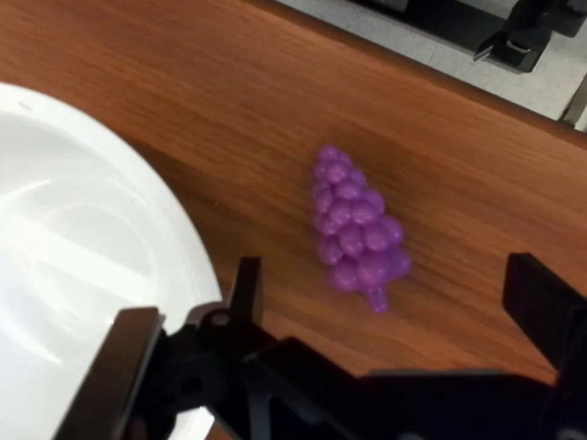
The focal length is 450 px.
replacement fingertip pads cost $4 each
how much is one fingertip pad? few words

$4 each

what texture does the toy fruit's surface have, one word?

bumpy

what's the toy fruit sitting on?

It's lying on a brown wood-grain surface.

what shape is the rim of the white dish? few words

curved, looks round

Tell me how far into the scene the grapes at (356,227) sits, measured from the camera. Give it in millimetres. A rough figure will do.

217

